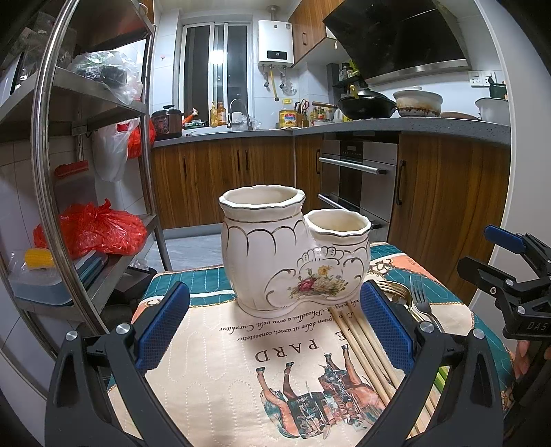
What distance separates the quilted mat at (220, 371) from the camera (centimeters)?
around 15.6 centimeters
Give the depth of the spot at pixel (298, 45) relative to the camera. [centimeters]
around 143.3 centimeters
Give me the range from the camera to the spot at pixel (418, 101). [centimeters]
around 60.7 centimeters
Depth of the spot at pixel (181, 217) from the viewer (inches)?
around 61.2 inches
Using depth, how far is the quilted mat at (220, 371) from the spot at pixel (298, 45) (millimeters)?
around 2245 millimeters
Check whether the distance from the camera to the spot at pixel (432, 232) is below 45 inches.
yep
